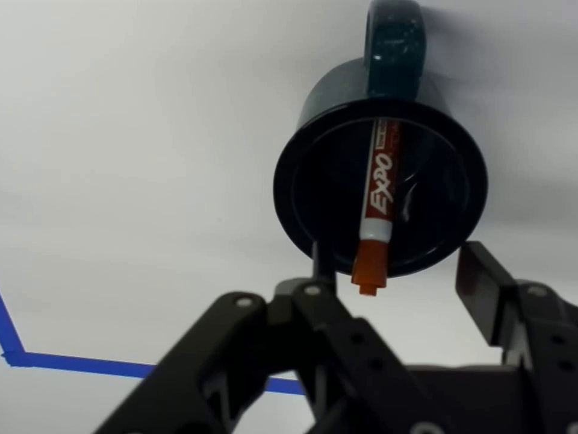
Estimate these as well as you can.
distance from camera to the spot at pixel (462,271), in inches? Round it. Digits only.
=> 6
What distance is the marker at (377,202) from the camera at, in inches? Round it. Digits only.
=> 9
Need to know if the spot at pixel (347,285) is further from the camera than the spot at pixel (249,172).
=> yes
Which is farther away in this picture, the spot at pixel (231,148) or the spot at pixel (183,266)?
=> spot at pixel (183,266)
